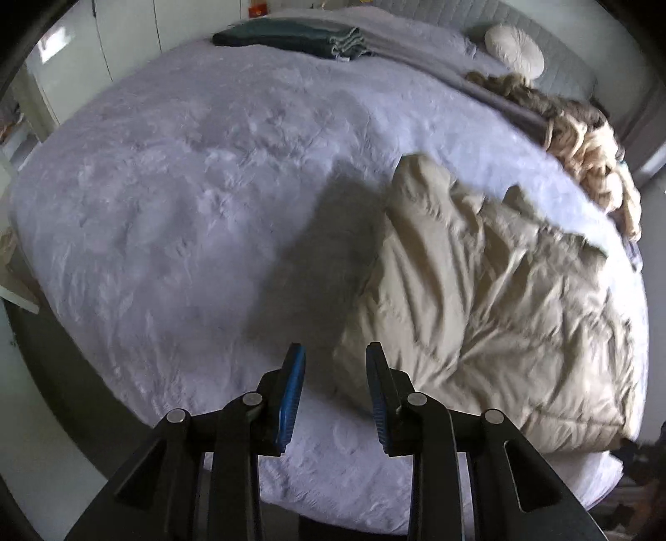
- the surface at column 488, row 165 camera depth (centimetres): 32.1
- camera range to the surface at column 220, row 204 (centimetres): 22.5
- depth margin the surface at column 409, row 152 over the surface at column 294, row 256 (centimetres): 8.0
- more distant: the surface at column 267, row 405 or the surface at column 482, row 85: surface at column 482, row 85
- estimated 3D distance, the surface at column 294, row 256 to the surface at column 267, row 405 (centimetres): 16.1
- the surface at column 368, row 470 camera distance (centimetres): 16.4
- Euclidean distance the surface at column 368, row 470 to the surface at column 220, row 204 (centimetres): 27.1
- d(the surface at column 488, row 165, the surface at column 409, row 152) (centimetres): 14.3
